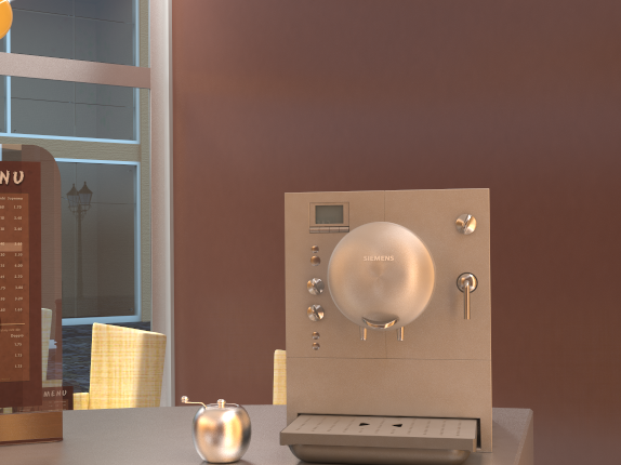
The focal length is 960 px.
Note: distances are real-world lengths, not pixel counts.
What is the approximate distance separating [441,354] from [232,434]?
294mm

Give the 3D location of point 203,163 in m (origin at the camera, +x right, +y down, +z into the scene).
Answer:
(-0.69, -0.45, 6.22)

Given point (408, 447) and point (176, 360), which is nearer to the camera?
point (408, 447)

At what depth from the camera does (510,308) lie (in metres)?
3.72

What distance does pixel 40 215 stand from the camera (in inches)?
52.6

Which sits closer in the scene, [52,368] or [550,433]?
[52,368]

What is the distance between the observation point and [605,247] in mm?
3196

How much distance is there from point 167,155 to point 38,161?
17.4ft

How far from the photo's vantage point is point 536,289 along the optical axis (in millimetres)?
3570

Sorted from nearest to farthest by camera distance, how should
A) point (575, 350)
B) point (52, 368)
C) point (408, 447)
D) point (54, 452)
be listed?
point (408, 447), point (54, 452), point (52, 368), point (575, 350)

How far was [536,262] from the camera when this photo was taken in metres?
3.57

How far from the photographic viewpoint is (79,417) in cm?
151

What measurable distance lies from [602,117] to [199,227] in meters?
3.51

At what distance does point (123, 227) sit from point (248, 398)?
1.54m

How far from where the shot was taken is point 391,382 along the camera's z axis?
126 centimetres

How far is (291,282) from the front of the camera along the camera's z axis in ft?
4.23

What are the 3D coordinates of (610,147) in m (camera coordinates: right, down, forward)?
(0.98, -0.28, 3.17)

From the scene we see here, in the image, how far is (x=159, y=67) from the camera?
6.63 metres

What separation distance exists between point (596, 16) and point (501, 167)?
2.42ft

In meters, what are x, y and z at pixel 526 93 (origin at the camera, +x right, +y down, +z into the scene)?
(0.81, -0.52, 3.63)

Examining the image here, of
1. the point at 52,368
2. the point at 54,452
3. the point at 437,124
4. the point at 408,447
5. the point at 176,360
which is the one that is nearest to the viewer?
the point at 408,447

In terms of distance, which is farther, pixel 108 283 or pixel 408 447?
pixel 108 283

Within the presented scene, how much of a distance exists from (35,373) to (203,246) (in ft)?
16.1
